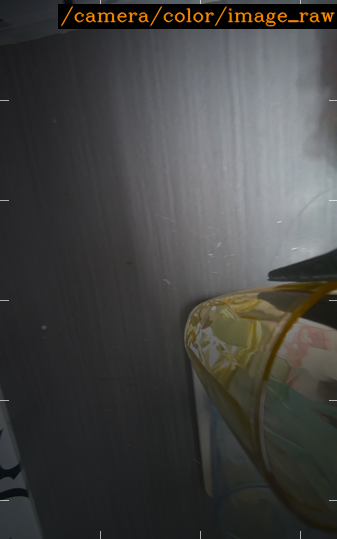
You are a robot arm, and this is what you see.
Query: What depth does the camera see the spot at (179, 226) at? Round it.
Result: around 28 cm
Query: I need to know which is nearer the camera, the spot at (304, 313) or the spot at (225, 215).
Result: the spot at (304, 313)
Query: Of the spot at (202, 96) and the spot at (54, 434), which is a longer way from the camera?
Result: the spot at (54, 434)
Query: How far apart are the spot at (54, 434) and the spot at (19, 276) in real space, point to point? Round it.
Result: around 32 cm
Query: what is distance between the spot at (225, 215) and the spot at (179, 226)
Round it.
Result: around 6 cm
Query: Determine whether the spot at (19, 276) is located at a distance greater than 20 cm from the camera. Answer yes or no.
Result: yes
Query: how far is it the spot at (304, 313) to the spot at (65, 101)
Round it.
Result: around 37 cm
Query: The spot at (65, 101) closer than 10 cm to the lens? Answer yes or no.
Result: no
